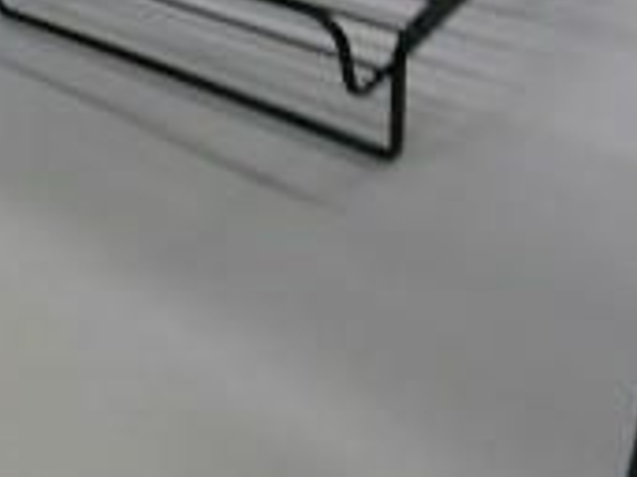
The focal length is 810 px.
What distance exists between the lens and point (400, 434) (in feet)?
0.630

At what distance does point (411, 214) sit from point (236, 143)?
65mm

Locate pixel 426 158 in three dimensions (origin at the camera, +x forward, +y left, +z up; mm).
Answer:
(260, -31, 24)

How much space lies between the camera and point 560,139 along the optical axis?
262 millimetres

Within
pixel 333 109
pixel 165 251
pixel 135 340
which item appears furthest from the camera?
pixel 333 109

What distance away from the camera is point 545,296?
0.220 metres

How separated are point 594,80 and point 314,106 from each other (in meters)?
0.086

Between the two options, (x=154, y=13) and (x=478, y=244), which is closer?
(x=478, y=244)

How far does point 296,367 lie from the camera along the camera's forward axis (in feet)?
0.677

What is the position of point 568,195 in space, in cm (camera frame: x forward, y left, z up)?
(24.5, -6.7, 1.1)

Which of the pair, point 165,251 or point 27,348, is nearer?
point 27,348

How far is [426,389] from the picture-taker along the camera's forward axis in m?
0.201

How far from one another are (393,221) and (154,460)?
0.098 metres

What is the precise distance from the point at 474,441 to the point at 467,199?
0.263 ft

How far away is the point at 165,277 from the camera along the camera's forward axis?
23.0cm

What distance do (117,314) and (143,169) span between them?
0.062 meters

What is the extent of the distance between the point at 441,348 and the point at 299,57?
5.36 inches

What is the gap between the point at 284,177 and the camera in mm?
258

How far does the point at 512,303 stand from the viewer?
0.219 meters

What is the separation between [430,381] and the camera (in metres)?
0.202

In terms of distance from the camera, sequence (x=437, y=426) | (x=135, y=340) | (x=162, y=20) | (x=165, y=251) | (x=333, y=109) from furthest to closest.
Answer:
(x=162, y=20) > (x=333, y=109) > (x=165, y=251) > (x=135, y=340) > (x=437, y=426)

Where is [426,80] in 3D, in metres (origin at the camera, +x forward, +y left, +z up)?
(0.287, -0.034, 0.052)

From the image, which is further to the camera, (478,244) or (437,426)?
(478,244)
